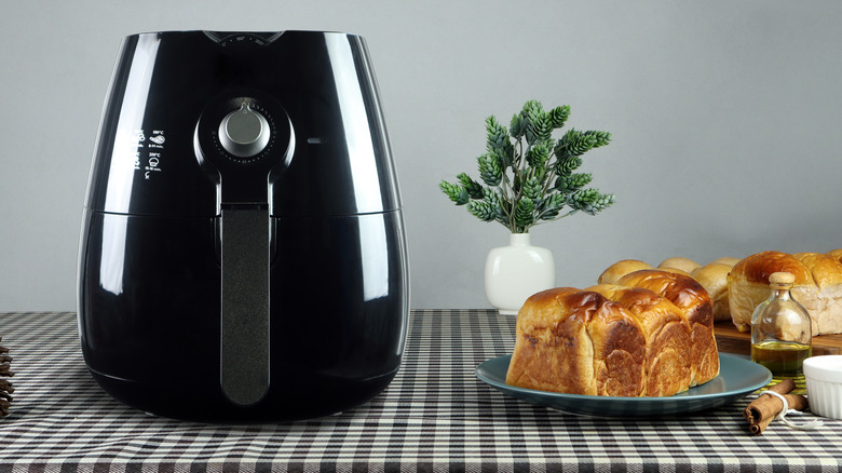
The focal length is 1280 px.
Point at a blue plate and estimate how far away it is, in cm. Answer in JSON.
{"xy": [681, 403], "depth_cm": 104.4}
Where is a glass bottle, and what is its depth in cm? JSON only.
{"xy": [782, 333], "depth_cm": 121.9}
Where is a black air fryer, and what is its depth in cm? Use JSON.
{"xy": [244, 229], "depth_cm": 99.9}
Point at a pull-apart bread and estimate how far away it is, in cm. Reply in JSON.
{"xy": [616, 337], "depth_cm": 110.1}
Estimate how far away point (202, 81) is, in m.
1.017
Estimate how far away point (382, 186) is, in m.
1.079
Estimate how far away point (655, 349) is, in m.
1.117
